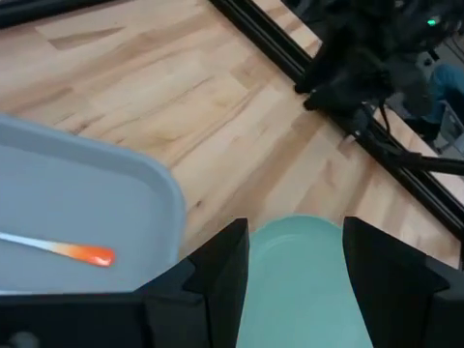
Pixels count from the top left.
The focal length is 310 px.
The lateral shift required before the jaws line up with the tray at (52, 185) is twenty-two centimetres left.
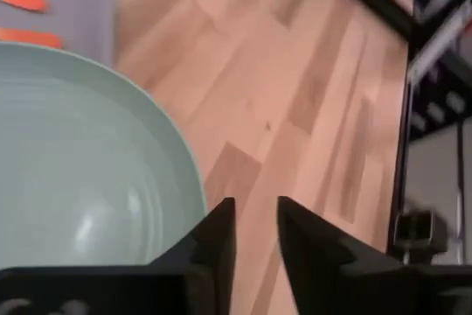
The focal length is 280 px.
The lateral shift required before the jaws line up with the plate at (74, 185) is thirteen centimetres left.
